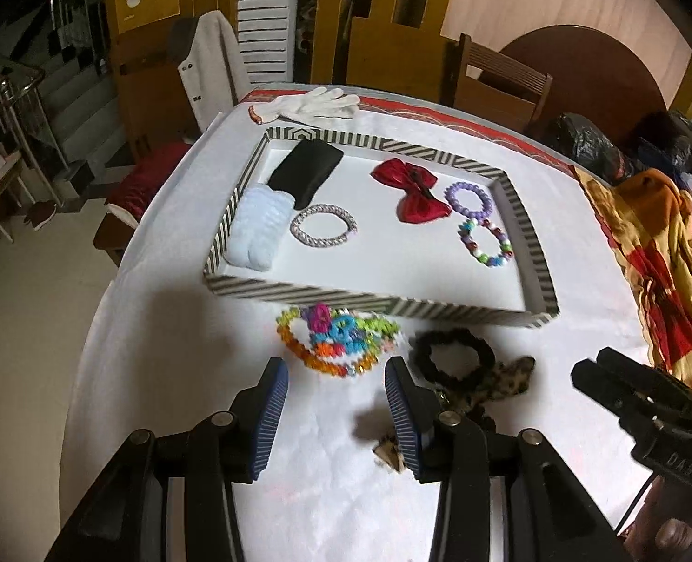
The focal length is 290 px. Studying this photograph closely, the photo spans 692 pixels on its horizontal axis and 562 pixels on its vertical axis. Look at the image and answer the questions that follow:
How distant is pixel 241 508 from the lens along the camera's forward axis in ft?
0.485

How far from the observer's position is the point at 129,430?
159mm

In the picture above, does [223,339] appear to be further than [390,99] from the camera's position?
No

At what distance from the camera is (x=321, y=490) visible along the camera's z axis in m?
0.164

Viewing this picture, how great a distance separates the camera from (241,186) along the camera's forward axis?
0.866ft

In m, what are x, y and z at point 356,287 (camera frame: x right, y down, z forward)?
(0.010, 0.005, 0.254)

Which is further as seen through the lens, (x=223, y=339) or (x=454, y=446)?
(x=223, y=339)

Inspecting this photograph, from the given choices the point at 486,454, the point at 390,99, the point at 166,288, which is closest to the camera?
the point at 486,454

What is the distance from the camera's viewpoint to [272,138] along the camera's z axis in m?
0.330

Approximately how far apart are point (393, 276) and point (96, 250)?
1577 mm

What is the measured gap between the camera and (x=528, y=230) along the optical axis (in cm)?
29.3

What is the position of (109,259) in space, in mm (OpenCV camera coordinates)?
(-1161, -119, 1053)

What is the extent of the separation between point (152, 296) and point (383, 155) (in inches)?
12.50

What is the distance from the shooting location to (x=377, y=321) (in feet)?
0.758

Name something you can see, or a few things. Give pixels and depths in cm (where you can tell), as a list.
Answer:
- silver chain bracelet (323, 224)
- white glove (314, 102): 42.3 cm
- multicoloured bead bracelet (486, 242)
- black fuzzy scrunchie (451, 356): 23.1 cm
- purple bead bracelet (470, 200)
- black pouch (305, 172): 28.6 cm

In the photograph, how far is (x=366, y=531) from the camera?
150 millimetres

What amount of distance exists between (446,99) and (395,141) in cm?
70.8

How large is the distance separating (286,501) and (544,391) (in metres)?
0.258
